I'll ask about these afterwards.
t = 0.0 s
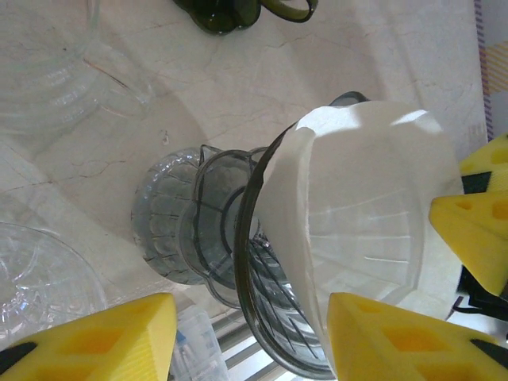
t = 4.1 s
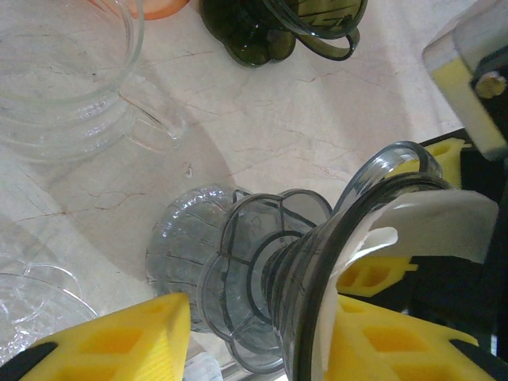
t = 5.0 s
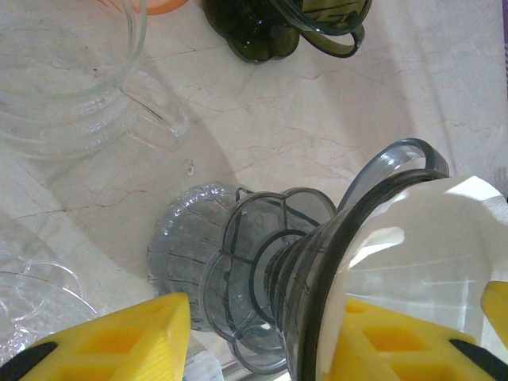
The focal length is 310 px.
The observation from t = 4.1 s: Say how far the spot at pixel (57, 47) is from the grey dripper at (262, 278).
Approx. 190 mm
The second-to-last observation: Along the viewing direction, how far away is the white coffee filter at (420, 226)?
Approx. 100 mm
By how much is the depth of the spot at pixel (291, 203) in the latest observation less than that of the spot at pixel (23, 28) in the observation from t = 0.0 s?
40 mm
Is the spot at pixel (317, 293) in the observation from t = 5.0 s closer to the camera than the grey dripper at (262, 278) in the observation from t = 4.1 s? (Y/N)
Y
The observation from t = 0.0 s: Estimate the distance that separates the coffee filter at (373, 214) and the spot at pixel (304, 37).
Approx. 254 mm
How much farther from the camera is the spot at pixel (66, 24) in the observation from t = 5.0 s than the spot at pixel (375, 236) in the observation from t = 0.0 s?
42 mm
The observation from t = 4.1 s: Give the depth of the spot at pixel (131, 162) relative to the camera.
Approx. 219 mm
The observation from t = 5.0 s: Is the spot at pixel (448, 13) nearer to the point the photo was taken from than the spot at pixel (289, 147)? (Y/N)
N
